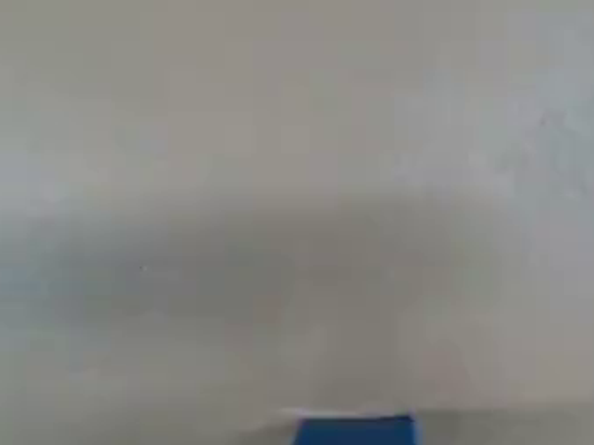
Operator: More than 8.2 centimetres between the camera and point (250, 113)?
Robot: yep
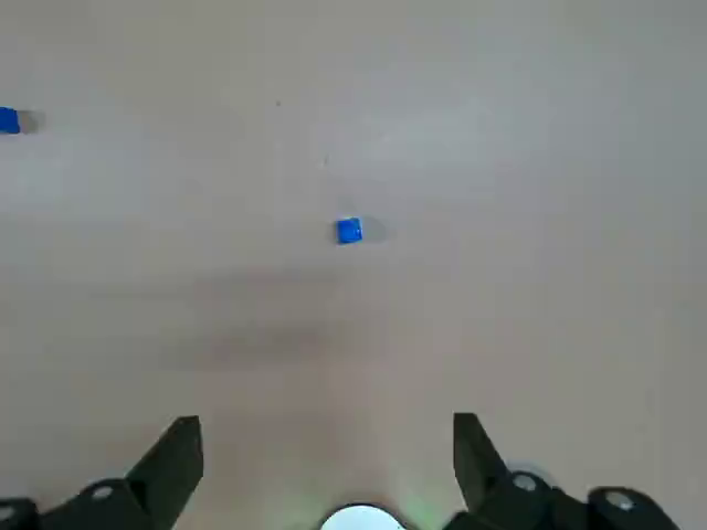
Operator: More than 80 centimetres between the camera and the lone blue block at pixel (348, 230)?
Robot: nope
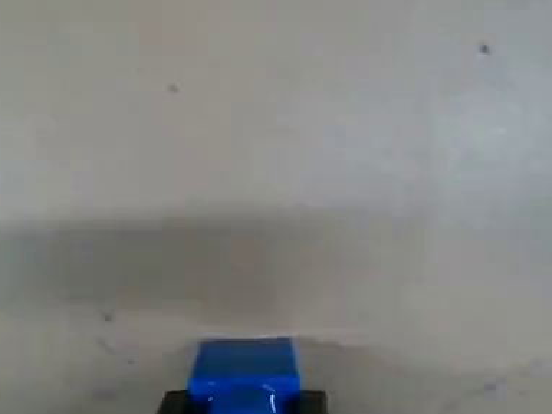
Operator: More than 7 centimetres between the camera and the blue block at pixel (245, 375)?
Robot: yep
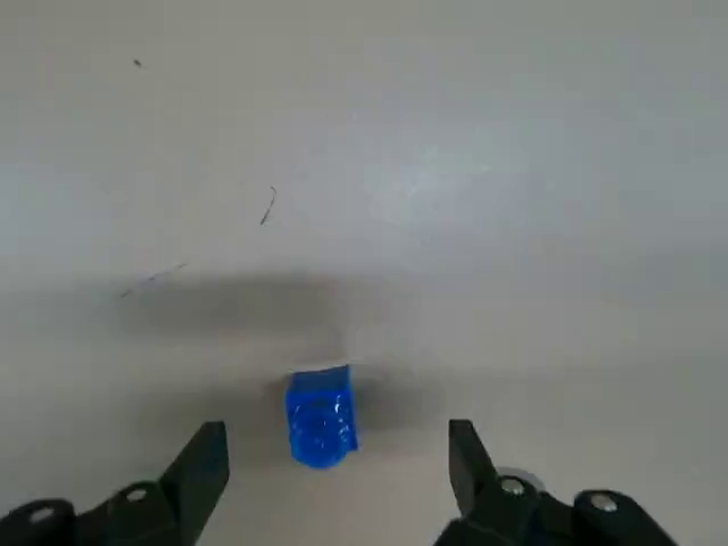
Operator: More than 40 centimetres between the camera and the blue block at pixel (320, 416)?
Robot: nope
